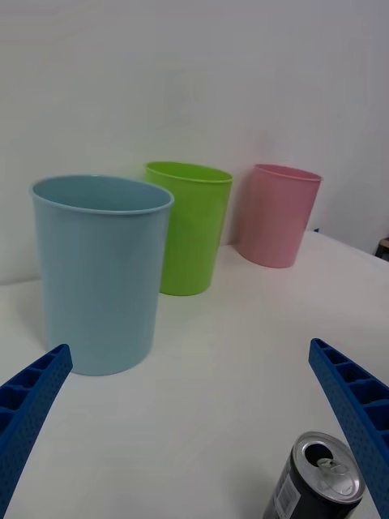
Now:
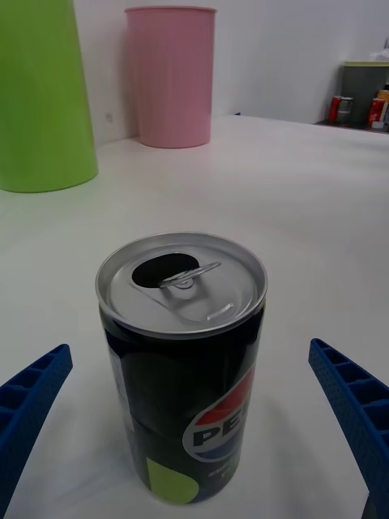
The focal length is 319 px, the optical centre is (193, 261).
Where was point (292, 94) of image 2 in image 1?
[369, 217]
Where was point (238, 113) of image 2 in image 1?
[317, 230]
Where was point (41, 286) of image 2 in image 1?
[191, 390]
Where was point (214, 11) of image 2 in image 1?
[319, 181]
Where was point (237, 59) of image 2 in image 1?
[327, 191]
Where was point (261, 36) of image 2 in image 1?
[351, 175]
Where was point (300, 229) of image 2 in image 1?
hidden
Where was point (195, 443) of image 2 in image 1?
out of view
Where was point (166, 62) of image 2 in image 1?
[278, 209]
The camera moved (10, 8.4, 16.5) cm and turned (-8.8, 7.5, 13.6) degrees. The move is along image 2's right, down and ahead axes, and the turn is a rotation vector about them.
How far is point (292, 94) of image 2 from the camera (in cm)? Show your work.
In image 1: (369, 217)
Lens distortion: small
Corrected for the turn = (369, 217) rotated by (8.8, -7.5, -13.6) degrees = (304, 135)
Shift in y = 135 - 94 = 41 px
Pixels from centre = 135 - 261 = -126 px
Depth = (focal length * move down - pixels from centre * move ahead) / shift = (319 * 8.4 - (-126) * 16.5) / 41 = (2679.6 - (-2079)) / 41 = 4758.6 / 41 = 116.1 cm
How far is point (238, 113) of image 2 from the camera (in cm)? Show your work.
In image 1: (317, 230)
Lens distortion: small
Corrected for the turn = (317, 230) rotated by (8.8, -7.5, -13.6) degrees = (258, 158)
Shift in y = 158 - 113 = 45 px
Pixels from centre = 158 - 261 = -103 px
Depth = (focal length * move down - pixels from centre * move ahead) / shift = (319 * 8.4 - (-103) * 16.5) / 45 = (2679.6 - (-1699.5)) / 45 = 4379.1 / 45 = 97.3 cm
